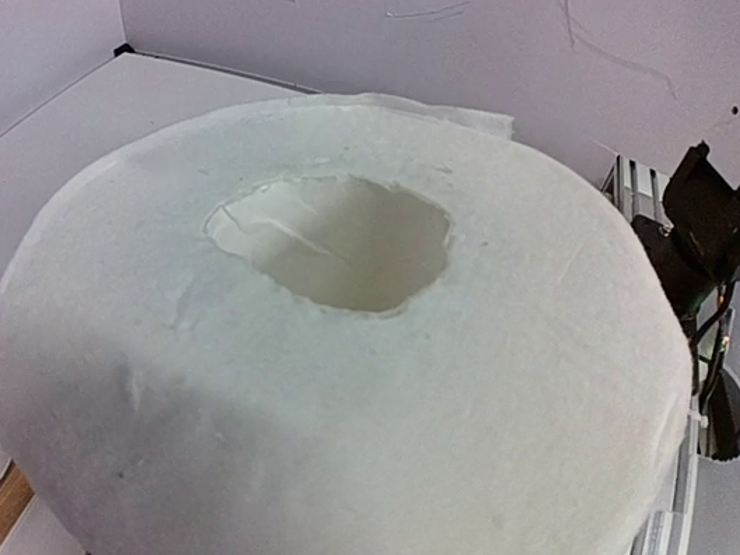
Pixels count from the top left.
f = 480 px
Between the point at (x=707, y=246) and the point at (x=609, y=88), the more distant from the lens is the point at (x=609, y=88).
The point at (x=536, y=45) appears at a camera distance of 44.6 cm.
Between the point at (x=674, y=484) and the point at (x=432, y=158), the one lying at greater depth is the point at (x=674, y=484).
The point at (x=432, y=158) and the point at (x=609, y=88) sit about 46.6 cm from each other.
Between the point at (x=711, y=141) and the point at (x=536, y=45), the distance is 22.8 cm.
